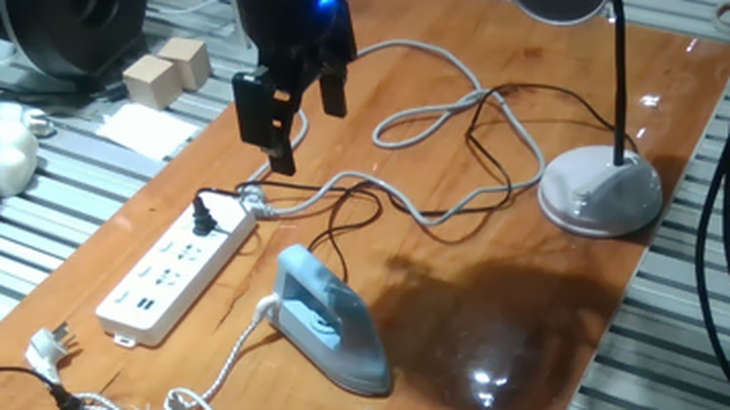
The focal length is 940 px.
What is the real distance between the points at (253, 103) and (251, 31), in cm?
5.4
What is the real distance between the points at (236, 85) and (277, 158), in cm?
7.8
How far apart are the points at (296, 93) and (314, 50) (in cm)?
4.1
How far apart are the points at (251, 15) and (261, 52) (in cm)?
3.0
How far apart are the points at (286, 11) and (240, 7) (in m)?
0.040
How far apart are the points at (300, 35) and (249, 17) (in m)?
0.041
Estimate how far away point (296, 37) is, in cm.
72.3
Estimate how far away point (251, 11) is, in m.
0.714
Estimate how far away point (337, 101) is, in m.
0.850
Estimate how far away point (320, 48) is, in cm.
77.0
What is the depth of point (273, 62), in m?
0.738
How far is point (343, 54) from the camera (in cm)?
83.4
